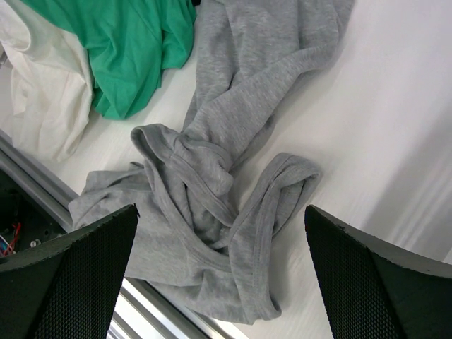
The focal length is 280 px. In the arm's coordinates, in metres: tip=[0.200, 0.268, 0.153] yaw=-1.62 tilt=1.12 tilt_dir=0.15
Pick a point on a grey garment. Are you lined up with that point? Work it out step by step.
Grey garment: at (201, 251)
Where the gripper would land if it went straight down: (265, 218)
Gap right in the image ≈ -0.060 m
Gap up in the image ≈ -0.030 m
Image right, in the arm's axes = (cos(yaw), sin(yaw)) = (cos(-1.62), sin(-1.62)) = (-0.049, -0.999)
Image up, in the arm's axes = (-sin(yaw), cos(yaw)) = (0.999, -0.049)
Move = gap right × image right + gap up × image up = -0.060 × (-0.049, -0.999) + (-0.030) × (0.999, -0.049) = (-0.027, 0.061) m
Goal = tip + move = (0.200, 0.268) + (-0.027, 0.061) = (0.173, 0.329) m
Distance to move = √((-0.027)² + 0.061²) = 0.067 m
Lined up (within 0.02 m)? 0.067 ≥ 0.02, so no
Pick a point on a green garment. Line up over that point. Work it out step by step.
Green garment: at (135, 39)
Where the gripper would land if it went straight down: (265, 218)
Gap right in the image ≈ -0.143 m
Gap up in the image ≈ 0.206 m
Image right, in the arm's axes = (cos(yaw), sin(yaw)) = (cos(-1.62), sin(-1.62)) = (-0.049, -0.999)
Image up, in the arm's axes = (-sin(yaw), cos(yaw)) = (0.999, -0.049)
Move = gap right × image right + gap up × image up = -0.143 × (-0.049, -0.999) + 0.206 × (0.999, -0.049) = (0.213, 0.133) m
Goal = tip + move = (0.200, 0.268) + (0.213, 0.133) = (0.413, 0.401) m
Distance to move = √(0.213² + 0.133²) = 0.251 m
Already lined up (within 0.02 m)? 0.251 ≥ 0.02, so no
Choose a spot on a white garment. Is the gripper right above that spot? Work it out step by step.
White garment: at (51, 78)
Where the gripper would land if it went straight down: (265, 218)
Gap right in the image ≈ -0.261 m
Gap up in the image ≈ 0.173 m
Image right, in the arm's axes = (cos(yaw), sin(yaw)) = (cos(-1.62), sin(-1.62)) = (-0.049, -0.999)
Image up, in the arm's axes = (-sin(yaw), cos(yaw)) = (0.999, -0.049)
Move = gap right × image right + gap up × image up = -0.261 × (-0.049, -0.999) + 0.173 × (0.999, -0.049) = (0.186, 0.252) m
Goal = tip + move = (0.200, 0.268) + (0.186, 0.252) = (0.386, 0.520) m
Distance to move = √(0.186² + 0.252²) = 0.313 m
Lined up (within 0.02 m)? 0.313 ≥ 0.02, so no
